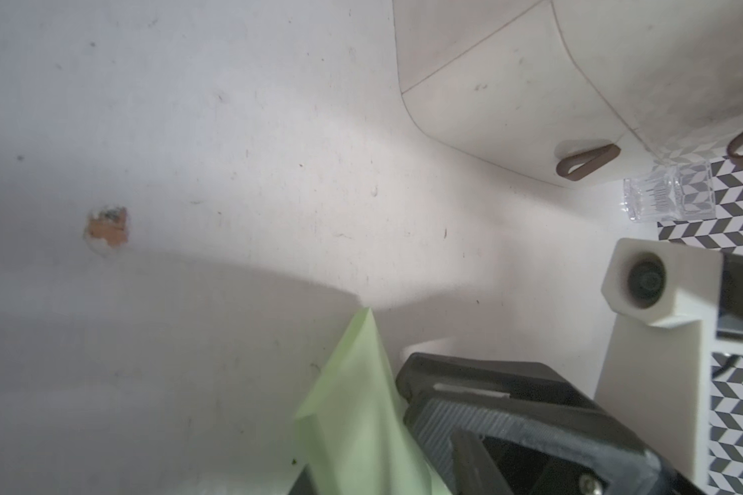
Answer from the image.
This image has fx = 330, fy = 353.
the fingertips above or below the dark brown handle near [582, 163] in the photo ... below
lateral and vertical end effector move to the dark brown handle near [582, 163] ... right by 131mm, up by 33mm
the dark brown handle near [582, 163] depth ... 221mm
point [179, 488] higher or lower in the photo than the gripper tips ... lower
